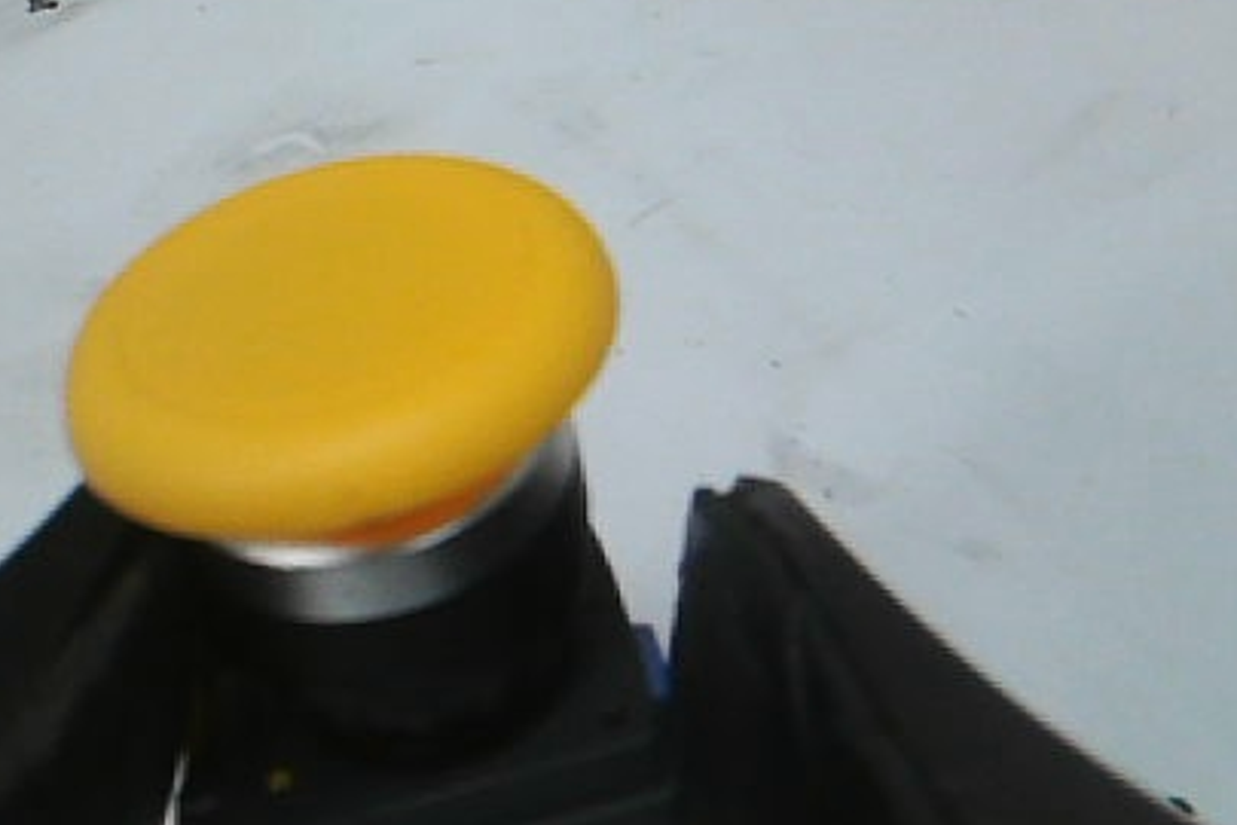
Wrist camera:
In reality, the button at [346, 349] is 0.037 m wide.
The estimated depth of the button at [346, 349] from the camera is 0.101 m.
